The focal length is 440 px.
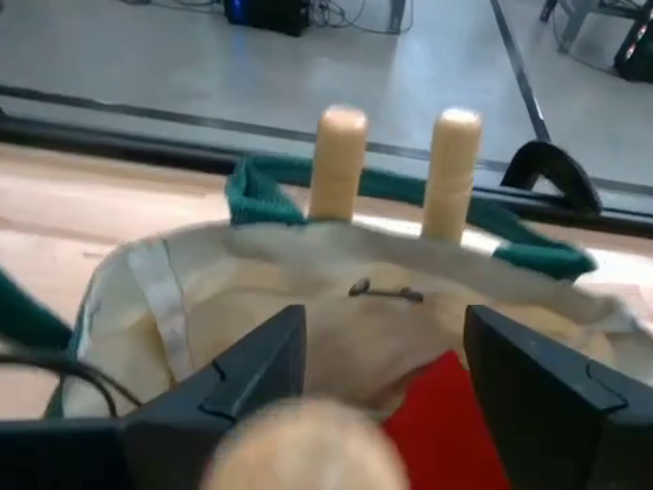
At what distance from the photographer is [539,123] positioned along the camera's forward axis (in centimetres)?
219.4

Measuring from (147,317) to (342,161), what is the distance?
0.283 feet

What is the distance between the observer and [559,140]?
6.911 feet

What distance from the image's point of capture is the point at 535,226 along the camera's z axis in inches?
15.28

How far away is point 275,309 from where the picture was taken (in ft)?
0.607

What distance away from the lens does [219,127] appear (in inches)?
75.27

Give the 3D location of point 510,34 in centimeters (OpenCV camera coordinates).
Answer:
(126.7, -144.2, 294.0)

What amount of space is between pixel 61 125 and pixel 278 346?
0.415 metres

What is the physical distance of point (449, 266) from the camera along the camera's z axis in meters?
0.167

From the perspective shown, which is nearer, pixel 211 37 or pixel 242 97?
pixel 242 97

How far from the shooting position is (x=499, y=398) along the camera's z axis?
0.277 feet

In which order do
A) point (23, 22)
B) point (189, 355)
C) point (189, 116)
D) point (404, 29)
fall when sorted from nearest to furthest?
point (189, 355), point (189, 116), point (23, 22), point (404, 29)

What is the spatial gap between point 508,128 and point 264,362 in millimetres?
2338

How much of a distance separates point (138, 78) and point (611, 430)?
239.8 cm

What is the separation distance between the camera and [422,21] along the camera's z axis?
2928 millimetres

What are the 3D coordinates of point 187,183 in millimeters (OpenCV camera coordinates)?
(-120, -54, 390)

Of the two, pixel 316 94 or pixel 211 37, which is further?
pixel 211 37
